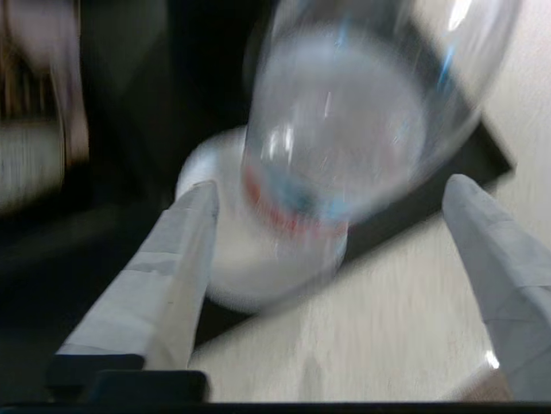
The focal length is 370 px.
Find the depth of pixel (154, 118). 25.6cm
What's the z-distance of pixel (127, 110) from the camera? 25.5cm
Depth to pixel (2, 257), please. 15.8cm
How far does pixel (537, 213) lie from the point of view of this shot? 29.1cm
